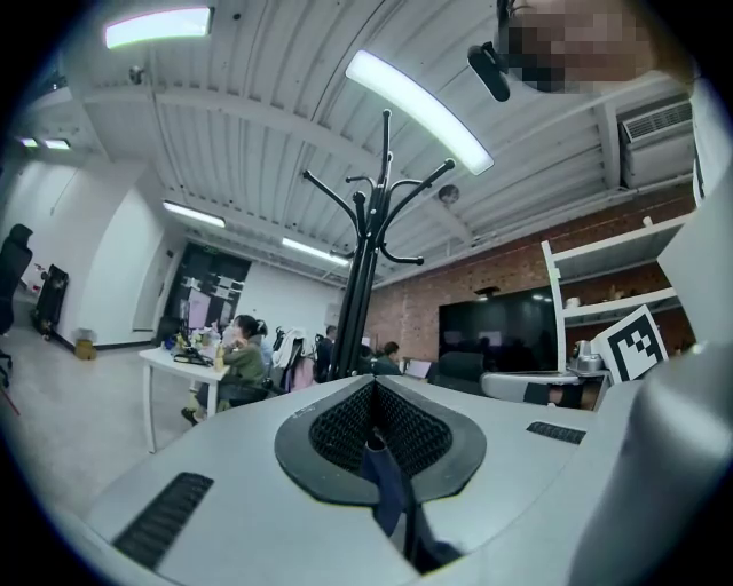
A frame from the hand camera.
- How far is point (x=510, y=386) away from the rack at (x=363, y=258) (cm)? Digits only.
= 31
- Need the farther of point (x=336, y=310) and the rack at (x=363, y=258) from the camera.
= point (x=336, y=310)
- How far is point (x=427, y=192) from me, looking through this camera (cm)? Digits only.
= 180
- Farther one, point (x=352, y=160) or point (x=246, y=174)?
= point (x=246, y=174)
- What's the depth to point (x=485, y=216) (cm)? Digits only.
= 202
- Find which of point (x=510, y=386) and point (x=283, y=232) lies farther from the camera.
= point (x=283, y=232)
